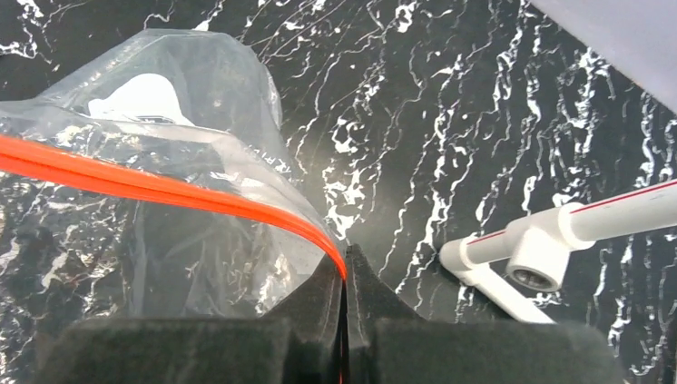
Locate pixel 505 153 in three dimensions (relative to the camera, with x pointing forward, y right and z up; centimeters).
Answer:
(50.2, 21.5, 4.9)

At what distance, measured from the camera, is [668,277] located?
0.54 metres

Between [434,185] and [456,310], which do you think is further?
[434,185]

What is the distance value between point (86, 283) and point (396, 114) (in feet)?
1.15

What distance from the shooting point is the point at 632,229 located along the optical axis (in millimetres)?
233

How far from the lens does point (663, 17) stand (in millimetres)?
549

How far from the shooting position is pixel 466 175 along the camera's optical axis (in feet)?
1.55

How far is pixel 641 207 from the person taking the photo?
0.731ft

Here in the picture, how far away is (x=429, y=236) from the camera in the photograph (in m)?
0.43

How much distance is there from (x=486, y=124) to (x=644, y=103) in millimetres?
337

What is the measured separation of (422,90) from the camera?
0.49 metres

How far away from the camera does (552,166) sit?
0.52m

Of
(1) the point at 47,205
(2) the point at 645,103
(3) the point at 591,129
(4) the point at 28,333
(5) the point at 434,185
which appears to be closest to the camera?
(4) the point at 28,333

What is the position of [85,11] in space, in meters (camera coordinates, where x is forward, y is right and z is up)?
(0.383, -0.241, 0.172)

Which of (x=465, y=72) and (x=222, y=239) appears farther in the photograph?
(x=465, y=72)

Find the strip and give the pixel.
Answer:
(145, 183)

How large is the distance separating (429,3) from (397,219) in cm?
30.8

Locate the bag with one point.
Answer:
(191, 97)

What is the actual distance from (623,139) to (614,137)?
1.8cm
